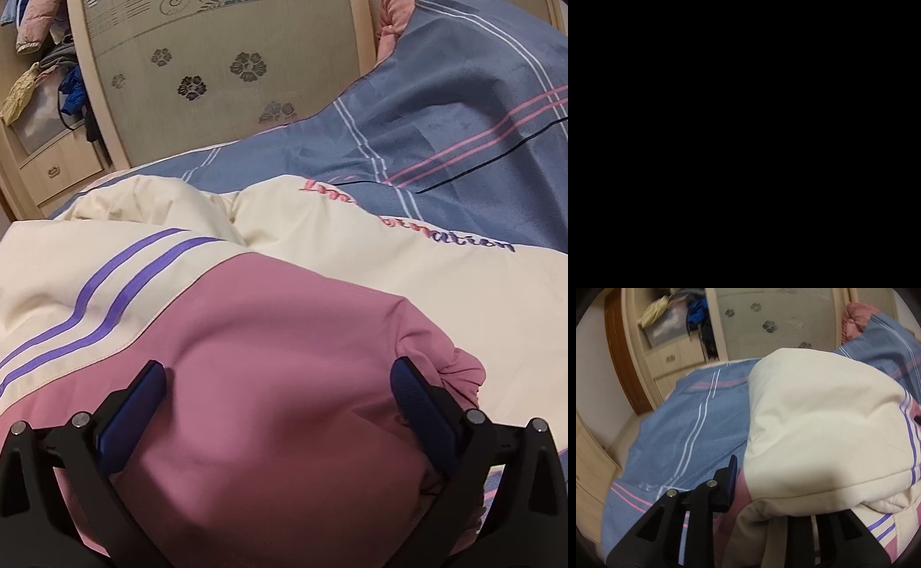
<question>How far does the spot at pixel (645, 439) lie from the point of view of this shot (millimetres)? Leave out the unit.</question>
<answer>248</answer>
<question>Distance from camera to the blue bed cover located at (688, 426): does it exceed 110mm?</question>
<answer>yes</answer>
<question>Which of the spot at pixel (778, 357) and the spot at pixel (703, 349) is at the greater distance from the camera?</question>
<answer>spot at pixel (703, 349)</answer>
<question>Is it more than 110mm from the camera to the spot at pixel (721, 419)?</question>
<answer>yes</answer>
